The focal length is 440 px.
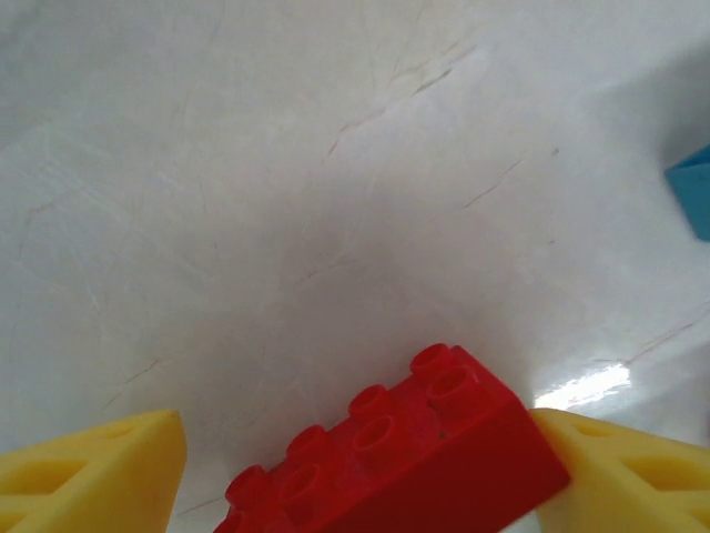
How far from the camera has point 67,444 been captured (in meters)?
0.073

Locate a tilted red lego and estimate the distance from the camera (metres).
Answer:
(399, 455), 0.071 metres

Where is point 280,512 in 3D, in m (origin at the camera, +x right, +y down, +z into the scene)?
(-0.013, 0.045, 0.080)

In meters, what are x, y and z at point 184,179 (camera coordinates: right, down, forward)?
(-0.036, -0.019, 0.094)

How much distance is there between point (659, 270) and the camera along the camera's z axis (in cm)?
10.1

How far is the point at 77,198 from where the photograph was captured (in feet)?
0.306

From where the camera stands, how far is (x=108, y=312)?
96mm

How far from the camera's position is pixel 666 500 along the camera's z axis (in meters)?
0.057

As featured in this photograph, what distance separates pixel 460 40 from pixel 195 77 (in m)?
0.058

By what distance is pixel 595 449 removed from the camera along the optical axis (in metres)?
0.070

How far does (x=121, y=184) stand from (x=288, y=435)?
0.221ft

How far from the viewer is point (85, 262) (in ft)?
0.311

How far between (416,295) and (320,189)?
32 mm

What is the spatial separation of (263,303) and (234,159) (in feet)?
0.106

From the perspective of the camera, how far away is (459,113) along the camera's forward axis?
96 millimetres
